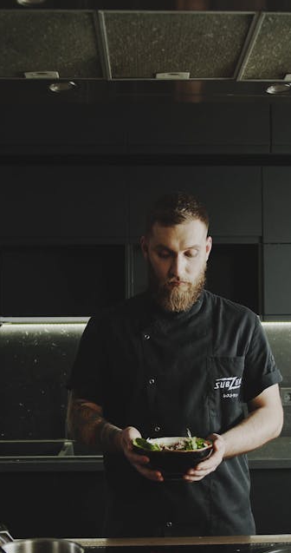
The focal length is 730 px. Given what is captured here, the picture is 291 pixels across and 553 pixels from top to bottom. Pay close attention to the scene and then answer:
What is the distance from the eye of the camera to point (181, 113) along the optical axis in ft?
10.8

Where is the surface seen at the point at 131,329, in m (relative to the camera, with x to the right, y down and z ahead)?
(-0.04, 0.16, 2.17)

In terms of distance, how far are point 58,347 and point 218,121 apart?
4.32ft

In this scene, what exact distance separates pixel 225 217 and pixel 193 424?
1.51 meters

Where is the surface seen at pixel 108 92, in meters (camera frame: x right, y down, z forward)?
(-0.08, -0.38, 1.55)

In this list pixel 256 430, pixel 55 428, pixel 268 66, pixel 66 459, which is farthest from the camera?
pixel 55 428

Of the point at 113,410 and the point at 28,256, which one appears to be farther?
the point at 28,256

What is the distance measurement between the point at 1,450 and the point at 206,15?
2695 mm

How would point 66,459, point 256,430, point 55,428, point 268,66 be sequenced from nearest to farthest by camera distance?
point 268,66, point 256,430, point 66,459, point 55,428

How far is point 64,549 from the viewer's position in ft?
4.26

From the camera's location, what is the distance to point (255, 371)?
2178 mm

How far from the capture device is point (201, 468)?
1.54m

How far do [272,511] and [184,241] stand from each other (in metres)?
1.41

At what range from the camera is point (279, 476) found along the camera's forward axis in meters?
2.93

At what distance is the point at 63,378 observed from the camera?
11.7 feet

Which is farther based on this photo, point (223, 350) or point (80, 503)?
point (80, 503)

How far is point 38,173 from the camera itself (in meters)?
3.38

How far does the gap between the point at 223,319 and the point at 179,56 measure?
1.00 metres

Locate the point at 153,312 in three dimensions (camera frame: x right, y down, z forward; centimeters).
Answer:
(2, 11, 220)

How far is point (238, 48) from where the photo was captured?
1.35m

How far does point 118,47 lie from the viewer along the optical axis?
133 centimetres

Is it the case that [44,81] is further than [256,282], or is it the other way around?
[256,282]

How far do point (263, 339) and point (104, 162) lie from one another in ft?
4.79
